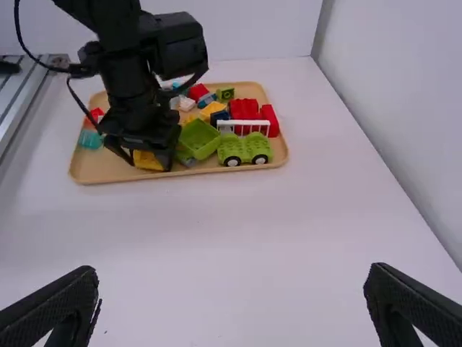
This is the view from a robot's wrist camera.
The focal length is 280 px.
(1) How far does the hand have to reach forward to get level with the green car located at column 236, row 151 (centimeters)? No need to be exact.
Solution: 39
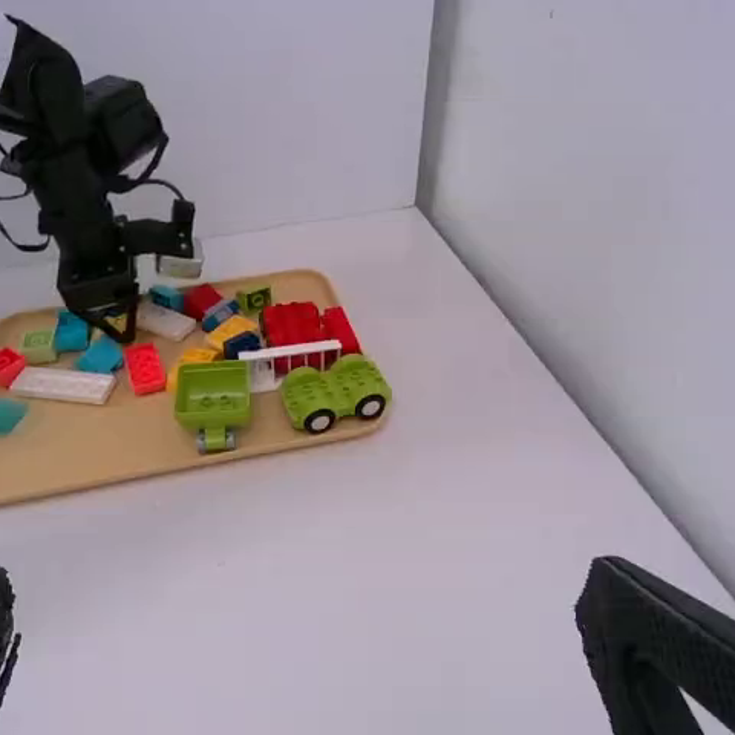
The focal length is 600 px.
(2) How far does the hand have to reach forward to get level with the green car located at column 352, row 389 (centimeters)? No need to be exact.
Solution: 41
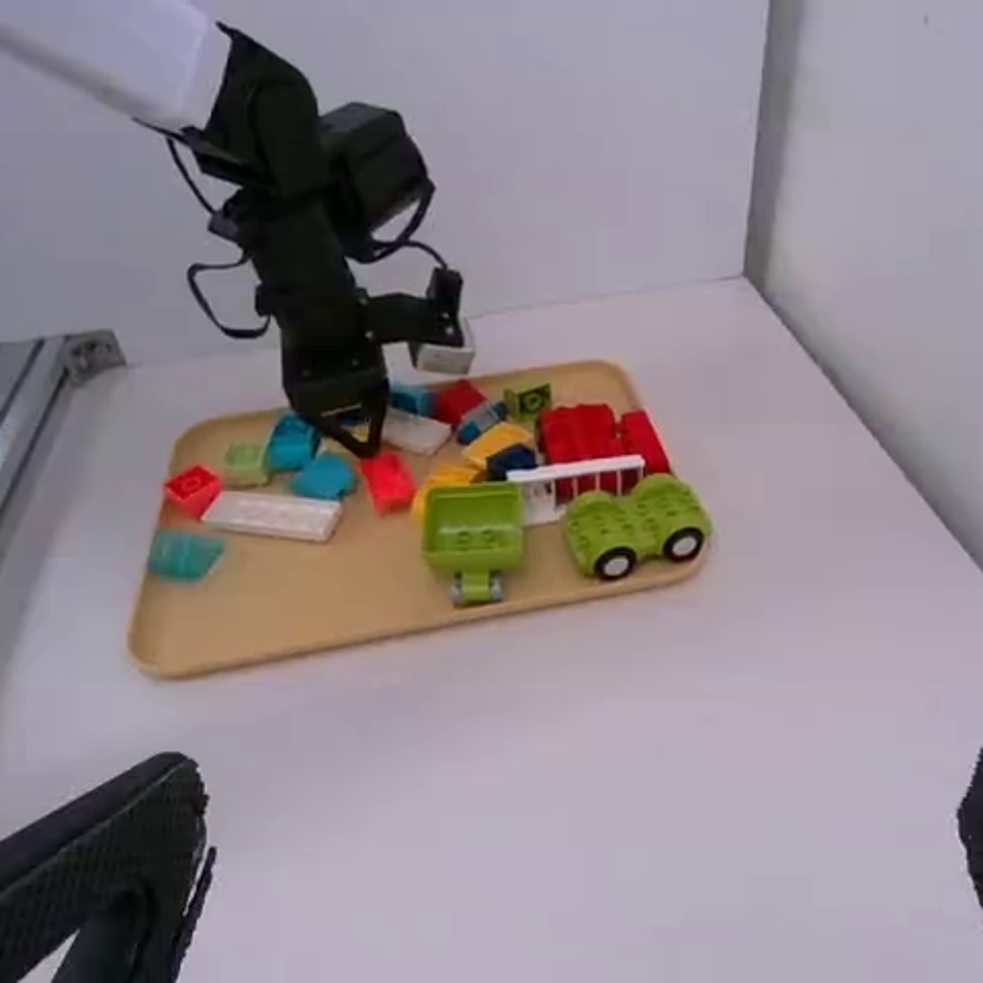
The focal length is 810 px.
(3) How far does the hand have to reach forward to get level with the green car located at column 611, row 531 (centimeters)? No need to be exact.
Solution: 40
